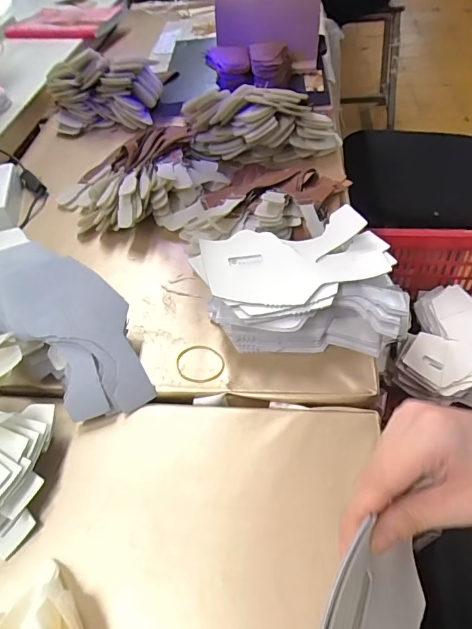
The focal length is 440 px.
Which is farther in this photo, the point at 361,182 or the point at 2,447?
the point at 361,182

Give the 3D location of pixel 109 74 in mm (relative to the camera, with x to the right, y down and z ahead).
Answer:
(-210, -400, 728)

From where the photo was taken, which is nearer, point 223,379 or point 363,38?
point 223,379

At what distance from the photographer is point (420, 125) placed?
215.6 centimetres

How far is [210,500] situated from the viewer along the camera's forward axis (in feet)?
1.167

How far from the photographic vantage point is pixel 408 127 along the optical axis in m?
2.185

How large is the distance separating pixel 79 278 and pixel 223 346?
15.9 centimetres

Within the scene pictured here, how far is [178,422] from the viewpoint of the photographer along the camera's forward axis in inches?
16.02

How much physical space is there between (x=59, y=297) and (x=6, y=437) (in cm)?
13.5

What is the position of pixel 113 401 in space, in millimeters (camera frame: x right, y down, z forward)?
(-113, 81, 405)

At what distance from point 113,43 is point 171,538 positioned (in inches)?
48.28

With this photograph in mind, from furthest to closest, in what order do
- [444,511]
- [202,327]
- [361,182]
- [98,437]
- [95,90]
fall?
[361,182], [95,90], [202,327], [98,437], [444,511]

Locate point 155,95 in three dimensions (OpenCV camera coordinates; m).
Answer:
(-0.138, -0.377, 0.751)

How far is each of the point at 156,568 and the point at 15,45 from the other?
1.227 m

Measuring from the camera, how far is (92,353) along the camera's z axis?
40.7cm

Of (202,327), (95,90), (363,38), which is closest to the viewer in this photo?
(202,327)

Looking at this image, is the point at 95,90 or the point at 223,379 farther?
the point at 95,90

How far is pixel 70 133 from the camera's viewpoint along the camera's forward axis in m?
0.758

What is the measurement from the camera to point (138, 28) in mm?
1124

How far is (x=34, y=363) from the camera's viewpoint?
0.419m

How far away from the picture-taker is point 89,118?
2.543ft

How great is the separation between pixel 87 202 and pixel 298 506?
0.478 meters

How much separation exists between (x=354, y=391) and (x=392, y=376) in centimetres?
38.3
